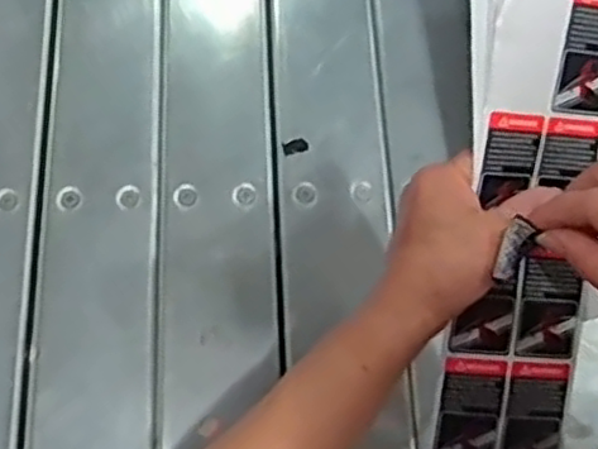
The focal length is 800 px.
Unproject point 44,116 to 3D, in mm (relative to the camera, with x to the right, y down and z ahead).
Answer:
(-223, -94, 697)

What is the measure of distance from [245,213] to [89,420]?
20.8cm

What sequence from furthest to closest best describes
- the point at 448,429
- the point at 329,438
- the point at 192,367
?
the point at 192,367, the point at 448,429, the point at 329,438

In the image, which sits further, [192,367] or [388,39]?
[388,39]

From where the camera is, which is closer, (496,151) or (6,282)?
(496,151)

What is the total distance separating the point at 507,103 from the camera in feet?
1.349

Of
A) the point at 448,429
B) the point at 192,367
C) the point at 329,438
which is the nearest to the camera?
the point at 329,438

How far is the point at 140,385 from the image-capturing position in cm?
62.5

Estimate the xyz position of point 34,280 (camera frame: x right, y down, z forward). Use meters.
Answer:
(-0.214, 0.045, 0.647)

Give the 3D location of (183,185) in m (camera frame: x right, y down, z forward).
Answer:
(-0.099, -0.034, 0.685)

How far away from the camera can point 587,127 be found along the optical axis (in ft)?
1.422

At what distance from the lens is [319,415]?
37.8 centimetres

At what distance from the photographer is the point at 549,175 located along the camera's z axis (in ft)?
1.428

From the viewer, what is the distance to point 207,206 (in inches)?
26.74

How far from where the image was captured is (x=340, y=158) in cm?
71.0

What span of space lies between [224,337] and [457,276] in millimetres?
288

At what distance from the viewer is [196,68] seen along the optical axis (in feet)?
2.418

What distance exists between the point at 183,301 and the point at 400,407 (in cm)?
18.9

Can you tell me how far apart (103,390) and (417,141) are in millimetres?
343

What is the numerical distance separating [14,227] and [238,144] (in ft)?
0.662

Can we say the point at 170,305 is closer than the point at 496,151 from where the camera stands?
No

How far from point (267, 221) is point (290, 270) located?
0.153ft

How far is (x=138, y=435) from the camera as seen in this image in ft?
2.013
